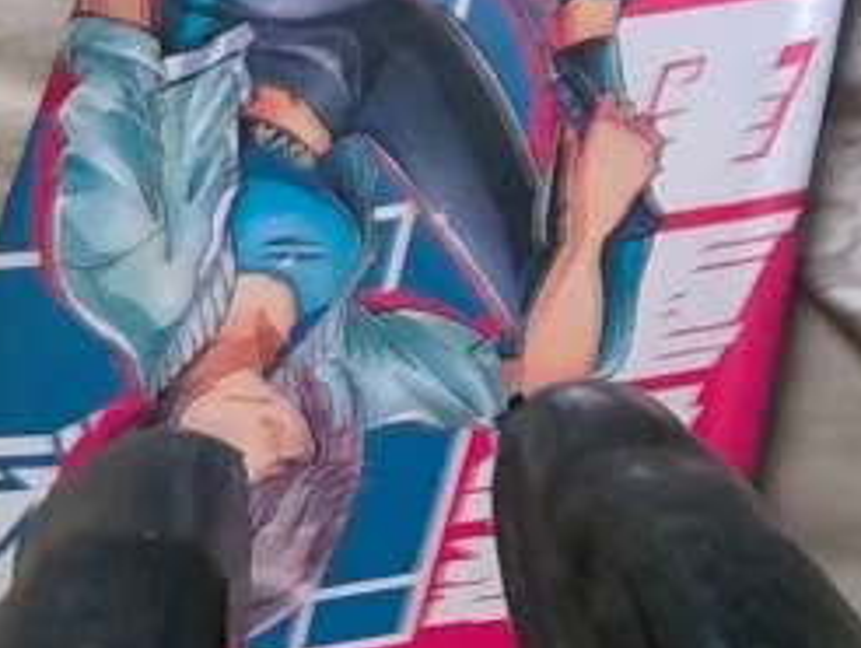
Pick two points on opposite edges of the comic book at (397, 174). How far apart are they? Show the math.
Actual span ≈ 14.8 cm
Opposite edges: (55, 73), (790, 291)
Apparent span = √((790 - 55)² + (291 - 73)²) = 767 px
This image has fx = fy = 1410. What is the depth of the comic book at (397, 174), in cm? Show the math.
Depth = focal length × actual span / apparent span = 1410 × 14.8 / 767 = 27.2 cm
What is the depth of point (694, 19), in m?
0.269
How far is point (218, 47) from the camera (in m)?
0.280
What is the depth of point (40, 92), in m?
0.300
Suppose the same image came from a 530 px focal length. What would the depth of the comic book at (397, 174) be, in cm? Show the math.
Depth = focal length × actual span / apparent span = 530 × 14.8 / 767 = 10.2 cm
